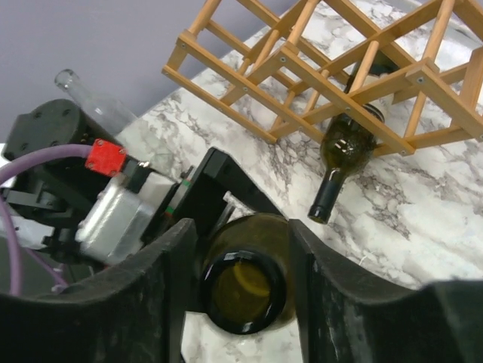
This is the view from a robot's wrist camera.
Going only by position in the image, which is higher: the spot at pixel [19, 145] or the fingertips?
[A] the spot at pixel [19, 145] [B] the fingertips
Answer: [A] the spot at pixel [19, 145]
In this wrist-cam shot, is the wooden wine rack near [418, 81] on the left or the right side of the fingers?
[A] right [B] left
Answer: [A] right
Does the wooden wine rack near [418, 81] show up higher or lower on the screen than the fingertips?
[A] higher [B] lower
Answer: [A] higher
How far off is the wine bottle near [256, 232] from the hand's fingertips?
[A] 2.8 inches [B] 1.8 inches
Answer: [B] 1.8 inches
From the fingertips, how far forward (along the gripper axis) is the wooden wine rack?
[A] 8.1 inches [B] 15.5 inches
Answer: [A] 8.1 inches
